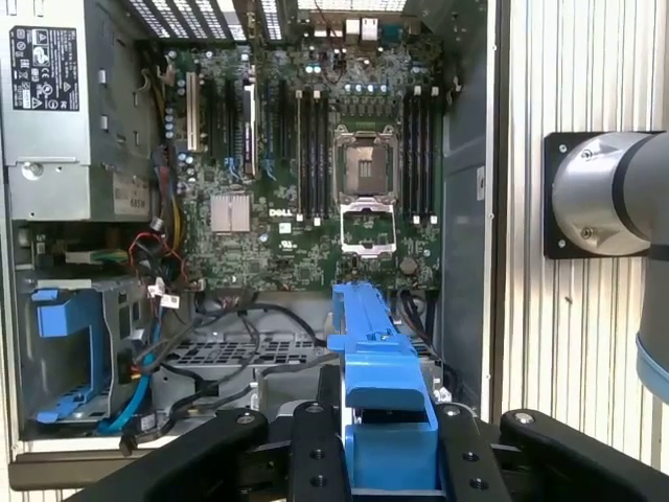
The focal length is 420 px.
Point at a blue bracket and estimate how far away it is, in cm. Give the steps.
Location: (389, 455)
Endpoints: (345, 393), (423, 381)
Size in the image = √((423 − 345)² + (393 − 381)²) = 79 px
Physical size ≈ 2.0 cm
Distance = focal length × physical size ÷ size in the image = 420 × 2.0 ÷ 79 = 10.6 cm
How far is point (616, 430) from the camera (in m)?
0.56
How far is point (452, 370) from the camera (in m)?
0.45
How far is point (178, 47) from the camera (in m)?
0.47
